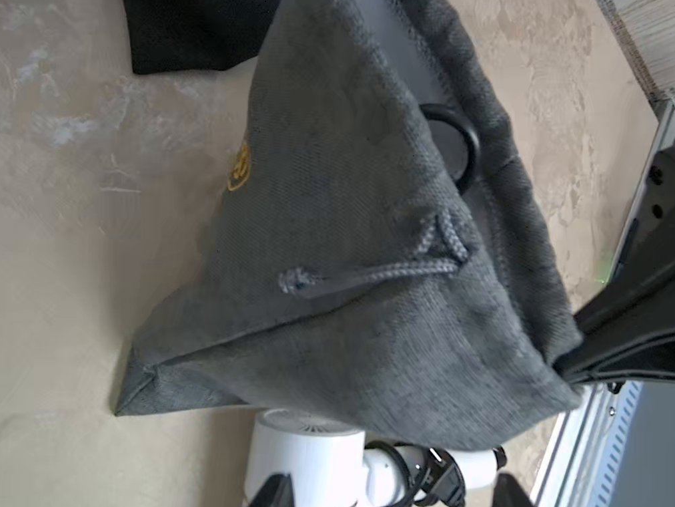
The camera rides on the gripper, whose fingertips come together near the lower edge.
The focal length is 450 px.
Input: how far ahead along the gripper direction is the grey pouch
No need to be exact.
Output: 3 cm
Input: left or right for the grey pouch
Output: right
